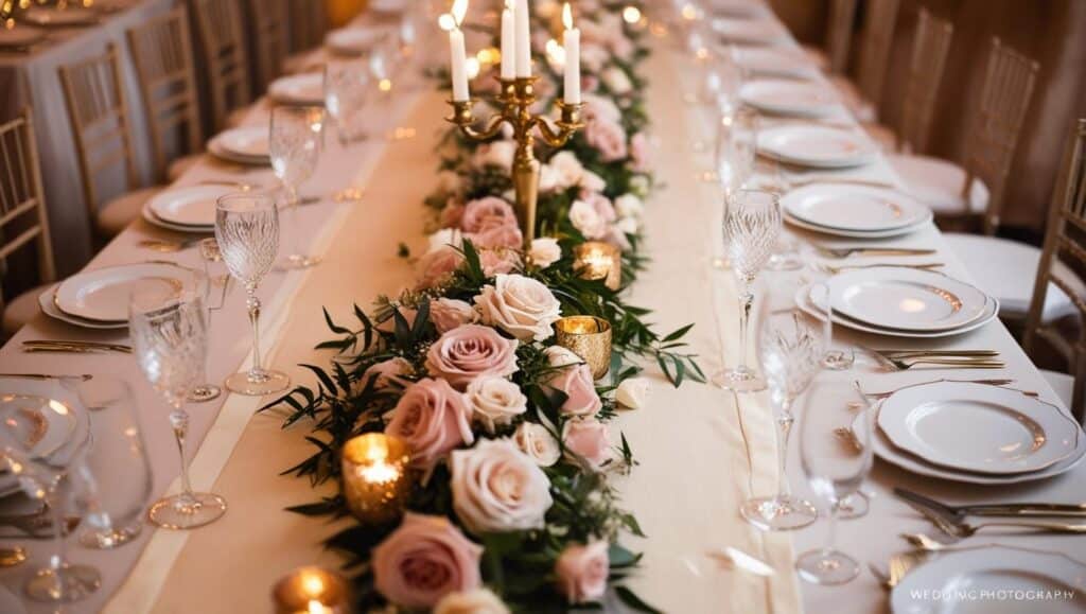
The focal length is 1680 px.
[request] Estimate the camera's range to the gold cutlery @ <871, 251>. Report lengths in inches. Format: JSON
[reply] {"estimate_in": 103.0}
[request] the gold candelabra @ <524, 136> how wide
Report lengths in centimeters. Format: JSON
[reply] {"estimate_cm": 22.1}
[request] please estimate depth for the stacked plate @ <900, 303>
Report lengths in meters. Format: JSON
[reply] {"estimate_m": 2.380}
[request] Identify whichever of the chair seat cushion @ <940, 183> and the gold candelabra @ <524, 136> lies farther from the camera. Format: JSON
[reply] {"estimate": "chair seat cushion"}
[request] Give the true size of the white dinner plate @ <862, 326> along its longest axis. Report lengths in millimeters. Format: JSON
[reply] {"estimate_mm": 274}
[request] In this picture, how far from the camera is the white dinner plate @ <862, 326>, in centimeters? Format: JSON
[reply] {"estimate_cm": 228.6}
